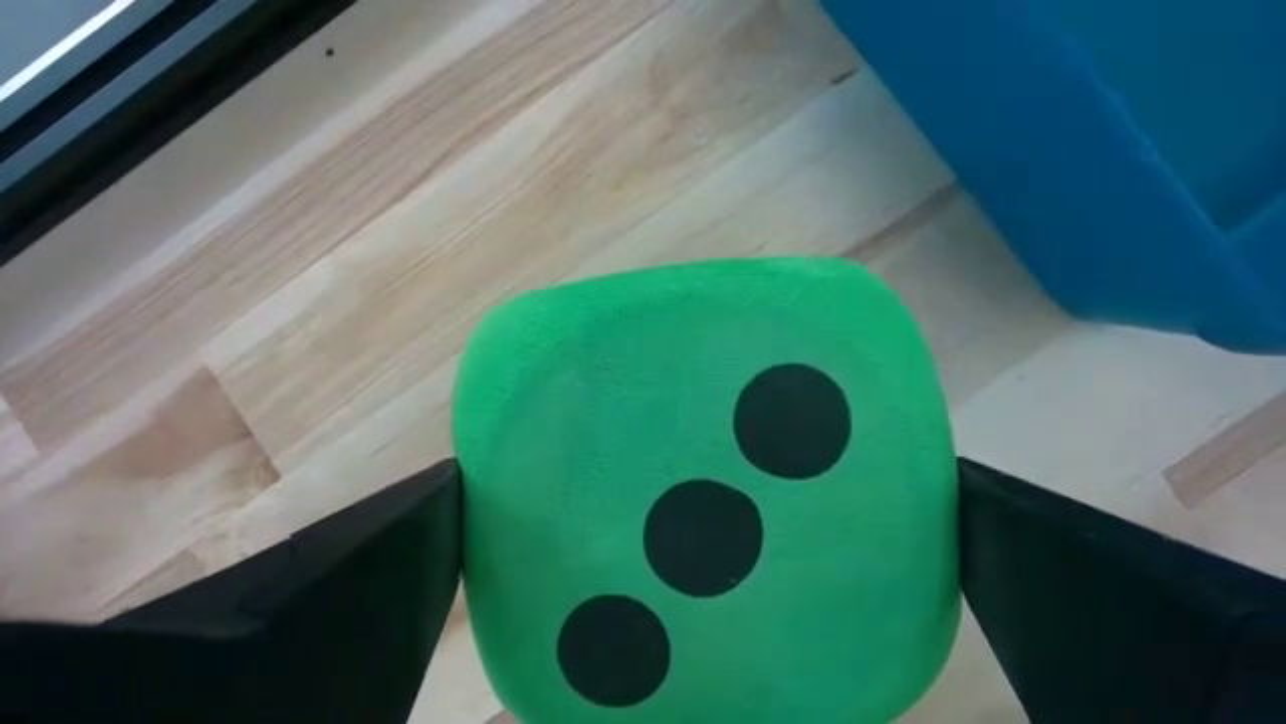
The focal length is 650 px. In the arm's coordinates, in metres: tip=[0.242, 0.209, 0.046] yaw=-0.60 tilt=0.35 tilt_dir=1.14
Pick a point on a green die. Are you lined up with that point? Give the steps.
Green die: pixel (704, 431)
Spot straight below the gripper: (708, 481)
Gap right in the image ≈ -0.001 m
Gap up in the image ≈ 0.010 m
Image right, in the arm's axes = (cos(yaw), sin(yaw)) = (cos(-0.60), sin(-0.60)) = (0.825, -0.565)
Image up, in the arm's axes = (-sin(yaw), cos(yaw)) = (0.565, 0.825)
Move = gap right * image right + gap up * image up = -0.001 * (0.825, -0.565) + 0.010 * (0.565, 0.825) = (0.005, 0.009) m
New position = tip + move = (0.242, 0.209) + (0.005, 0.009) = (0.247, 0.218) m
Length of the move = sqrt(0.005^2 + 0.009^2) = 0.010 m
Lined up (within 0.02 m)? 0.010 < 0.02, so yes
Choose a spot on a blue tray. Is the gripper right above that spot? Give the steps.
Blue tray: pixel (1096, 107)
Spot straight below the gripper: (708, 481)
Gap right in the image ≈ 0.063 m
Gap up in the image ≈ 0.061 m
Image right, in the arm's axes = (cos(yaw), sin(yaw)) = (cos(-0.60), sin(-0.60)) = (0.825, -0.565)
Image up, in the arm's axes = (-sin(yaw), cos(yaw)) = (0.565, 0.825)
Move = gap right * image right + gap up * image up = 0.063 * (0.825, -0.565) + 0.061 * (0.565, 0.825) = (0.086, 0.015) m
New position = tip + move = (0.242, 0.209) + (0.086, 0.015) = (0.328, 0.224) m
Length of the move = sqrt(0.086^2 + 0.015^2) = 0.087 m
Lined up (within 0.02 m)? 0.087 >= 0.02, so no
